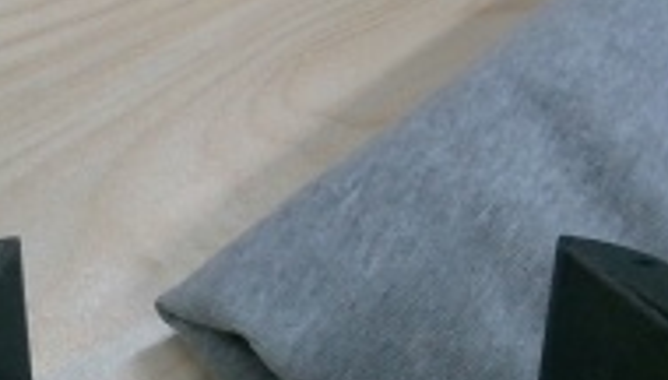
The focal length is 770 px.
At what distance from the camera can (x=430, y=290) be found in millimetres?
128

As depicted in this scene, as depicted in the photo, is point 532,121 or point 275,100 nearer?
point 532,121

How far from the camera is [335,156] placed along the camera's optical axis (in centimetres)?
17.2

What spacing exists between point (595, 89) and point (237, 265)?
0.084 metres

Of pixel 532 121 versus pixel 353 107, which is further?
pixel 353 107

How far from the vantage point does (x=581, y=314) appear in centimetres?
9.2

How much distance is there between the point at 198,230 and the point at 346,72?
6.3 cm

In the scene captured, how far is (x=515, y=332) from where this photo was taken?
12.8 cm

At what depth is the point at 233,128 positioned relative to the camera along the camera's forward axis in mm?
165

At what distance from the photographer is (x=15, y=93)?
148 mm

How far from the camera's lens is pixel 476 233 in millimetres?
135

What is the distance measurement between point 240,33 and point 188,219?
5.7cm

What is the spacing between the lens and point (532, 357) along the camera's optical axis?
0.127 meters

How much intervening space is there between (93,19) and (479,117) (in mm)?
87

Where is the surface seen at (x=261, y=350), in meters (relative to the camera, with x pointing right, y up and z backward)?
(-0.011, -0.025, -0.118)

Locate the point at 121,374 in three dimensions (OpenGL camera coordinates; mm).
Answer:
(-36, -31, -124)

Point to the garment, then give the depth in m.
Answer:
(395, 318), 0.125 m

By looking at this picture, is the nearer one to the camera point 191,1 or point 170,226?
point 170,226
